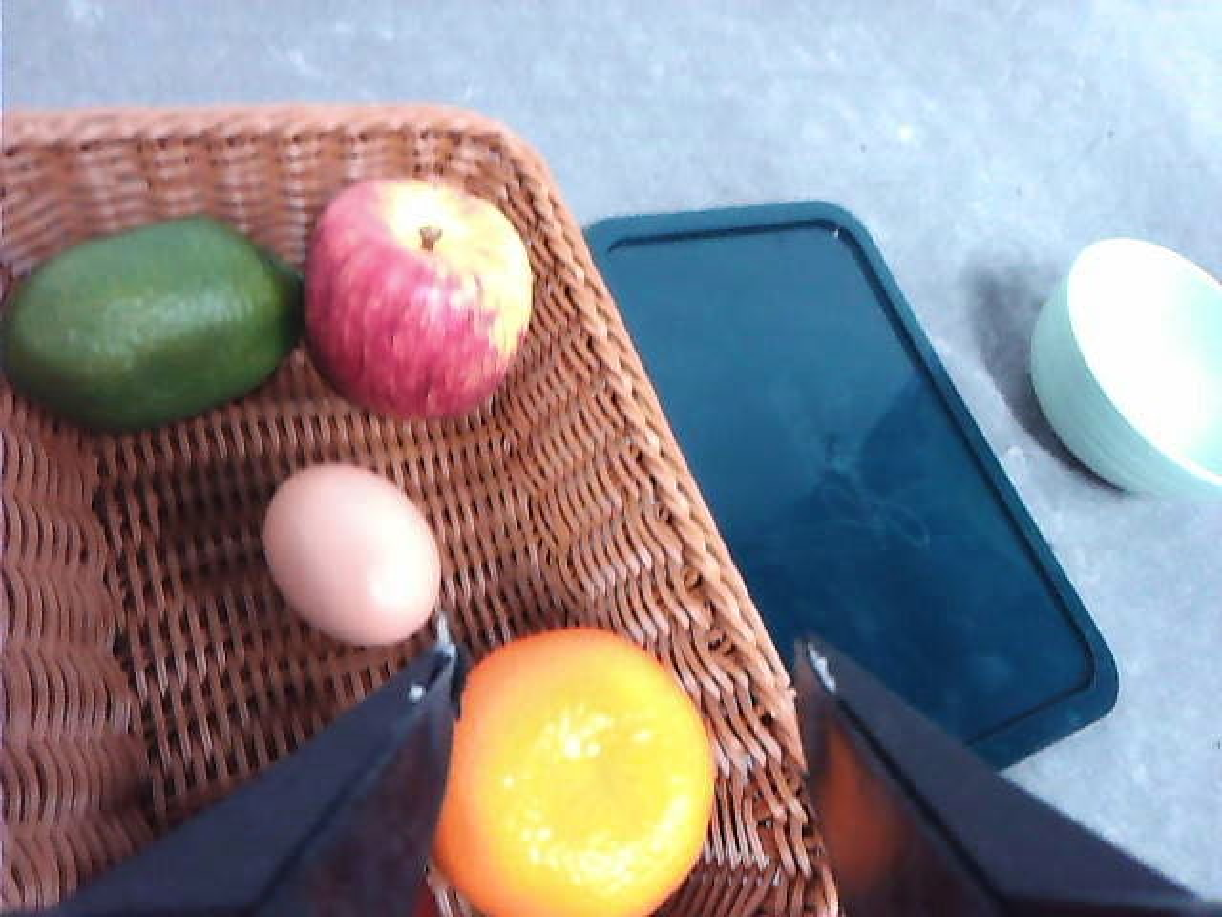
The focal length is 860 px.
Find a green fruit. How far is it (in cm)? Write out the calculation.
Pixel: (155, 323)
Opposite edges: (126, 232), (178, 418)
Size in pixels = sqrt((178 - 126)^2 + (418 - 232)^2) = 193 px
Physical size: about 5.4 cm
Distance = focal length * physical size / size in pixels = 860 * 5.4 / 193 = 24.1 cm
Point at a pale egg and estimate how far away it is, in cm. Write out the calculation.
Pixel: (350, 549)
Opposite edges: (282, 483), (422, 624)
Size in pixels = sqrt((422 - 282)^2 + (624 - 483)^2) = 199 px
Physical size: about 5.8 cm
Distance = focal length * physical size / size in pixels = 860 * 5.8 / 199 = 25.1 cm
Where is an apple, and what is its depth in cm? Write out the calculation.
Pixel: (417, 268)
Opposite edges: (419, 182), (419, 417)
Size in pixels = 417 - 182 = 235 px
Physical size: about 7.5 cm
Distance = focal length * physical size / size in pixels = 860 * 7.5 / 235 = 27.4 cm
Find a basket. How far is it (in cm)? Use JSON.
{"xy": [163, 677], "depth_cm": 24.7}
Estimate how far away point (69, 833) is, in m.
0.20
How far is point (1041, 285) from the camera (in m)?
0.49
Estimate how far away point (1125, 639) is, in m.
0.39
